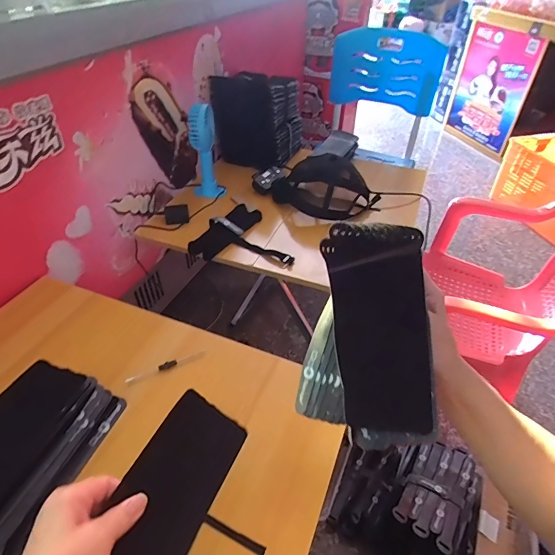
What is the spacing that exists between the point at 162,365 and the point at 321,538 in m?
0.645

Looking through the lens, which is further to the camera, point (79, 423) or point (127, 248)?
point (127, 248)

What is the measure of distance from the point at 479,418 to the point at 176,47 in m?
0.900

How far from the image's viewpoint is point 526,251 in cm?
195.3

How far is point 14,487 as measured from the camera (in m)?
0.408

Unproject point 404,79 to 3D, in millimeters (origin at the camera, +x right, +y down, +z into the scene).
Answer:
(449, -699, 1341)

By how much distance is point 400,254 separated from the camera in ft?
1.254

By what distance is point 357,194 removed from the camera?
1.014 m

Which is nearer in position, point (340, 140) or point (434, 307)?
point (434, 307)

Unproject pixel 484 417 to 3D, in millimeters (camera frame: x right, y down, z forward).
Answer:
(215, 146, 395)

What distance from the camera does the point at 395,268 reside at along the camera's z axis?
0.385 metres

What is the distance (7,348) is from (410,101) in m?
1.489

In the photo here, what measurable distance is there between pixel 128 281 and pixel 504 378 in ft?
3.094

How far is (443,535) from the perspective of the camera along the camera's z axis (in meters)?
0.679

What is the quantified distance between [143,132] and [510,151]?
2110 millimetres

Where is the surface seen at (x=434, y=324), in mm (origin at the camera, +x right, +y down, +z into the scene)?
(166, 50, 402)

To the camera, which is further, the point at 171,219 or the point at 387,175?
the point at 387,175

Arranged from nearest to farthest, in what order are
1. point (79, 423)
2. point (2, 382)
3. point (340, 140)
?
point (79, 423) → point (2, 382) → point (340, 140)

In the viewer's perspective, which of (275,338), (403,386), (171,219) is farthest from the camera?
(275,338)

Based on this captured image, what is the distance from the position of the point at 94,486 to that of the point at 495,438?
391mm

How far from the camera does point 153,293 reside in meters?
1.263

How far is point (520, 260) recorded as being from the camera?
6.163ft

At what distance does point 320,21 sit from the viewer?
1423mm
